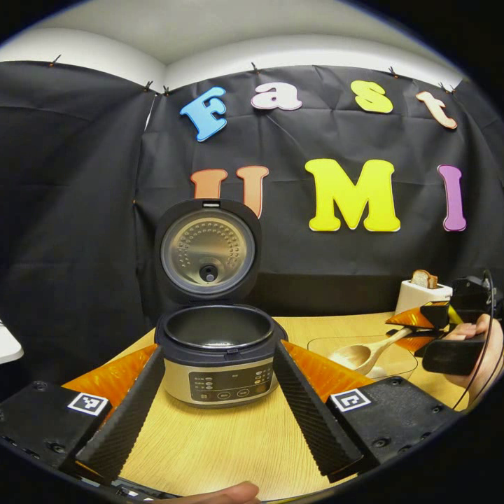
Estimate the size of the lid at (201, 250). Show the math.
True span ~ 20.3 cm
Edge pixels: (157, 250), (258, 250)
Span in the image = 258 - 157 = 101 px
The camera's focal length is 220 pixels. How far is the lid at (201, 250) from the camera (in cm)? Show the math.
Depth = focal length * true span / span in the image = 220 * 20.3 / 101 = 44.2 cm
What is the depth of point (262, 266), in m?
0.754
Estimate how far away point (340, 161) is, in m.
0.614
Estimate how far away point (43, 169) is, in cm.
58.6
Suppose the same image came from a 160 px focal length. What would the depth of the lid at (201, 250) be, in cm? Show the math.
Depth = focal length * true span / span in the image = 160 * 20.3 / 101 = 32.2 cm
